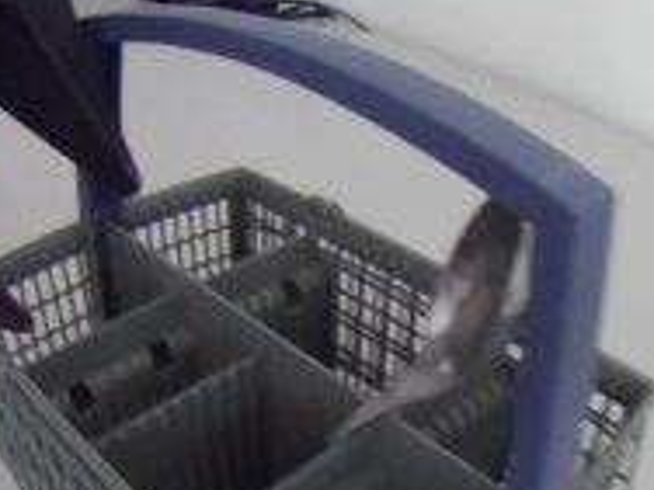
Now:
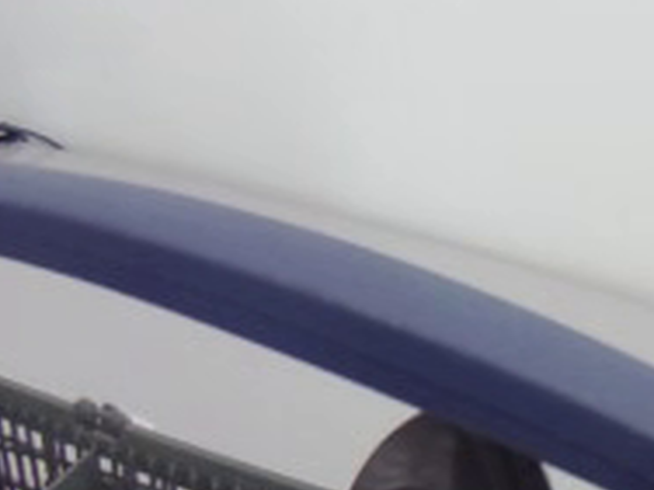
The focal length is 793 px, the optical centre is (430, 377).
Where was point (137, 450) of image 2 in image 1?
[345, 233]
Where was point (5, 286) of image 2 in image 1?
[292, 134]
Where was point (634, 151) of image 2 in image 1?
out of view
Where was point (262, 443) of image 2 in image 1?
hidden
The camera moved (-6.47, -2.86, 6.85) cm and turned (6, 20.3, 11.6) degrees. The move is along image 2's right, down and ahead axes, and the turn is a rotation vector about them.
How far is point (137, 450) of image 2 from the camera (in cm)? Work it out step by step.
In image 1: (345, 233)
Lens distortion: too large to triangulate
Depth ~ 22.2 cm
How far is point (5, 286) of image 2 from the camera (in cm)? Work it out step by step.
In image 1: (292, 134)
Lens distortion: too large to triangulate
Depth ~ 53.9 cm
